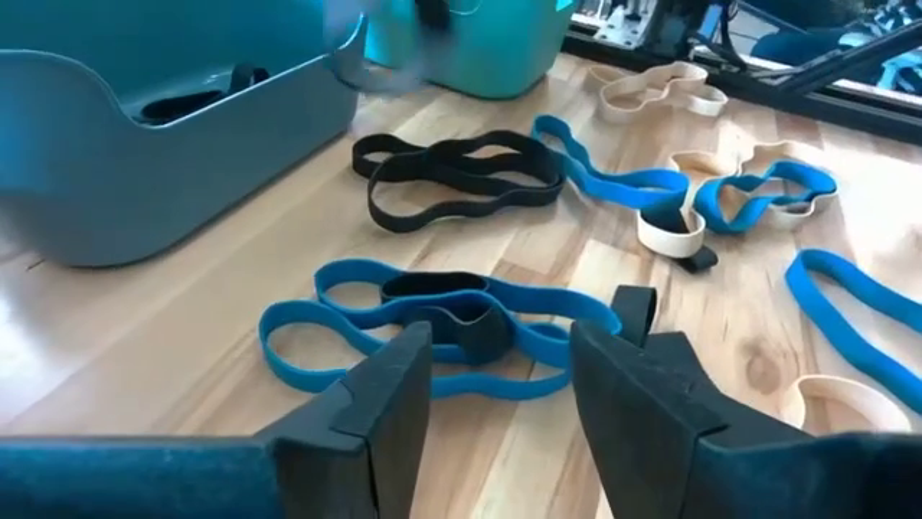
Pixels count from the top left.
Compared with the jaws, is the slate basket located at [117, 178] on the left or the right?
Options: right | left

left

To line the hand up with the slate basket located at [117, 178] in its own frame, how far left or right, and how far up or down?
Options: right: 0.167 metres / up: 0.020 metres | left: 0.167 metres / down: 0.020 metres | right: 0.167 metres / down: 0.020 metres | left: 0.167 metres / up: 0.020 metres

left: 0.167 metres / up: 0.020 metres

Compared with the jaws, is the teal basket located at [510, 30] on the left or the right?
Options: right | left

right

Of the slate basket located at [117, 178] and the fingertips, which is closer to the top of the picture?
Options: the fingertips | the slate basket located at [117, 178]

the slate basket located at [117, 178]

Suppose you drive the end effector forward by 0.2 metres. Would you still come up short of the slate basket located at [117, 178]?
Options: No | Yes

No

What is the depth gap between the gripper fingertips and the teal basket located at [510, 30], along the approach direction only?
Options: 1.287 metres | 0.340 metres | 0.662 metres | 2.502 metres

0.340 metres

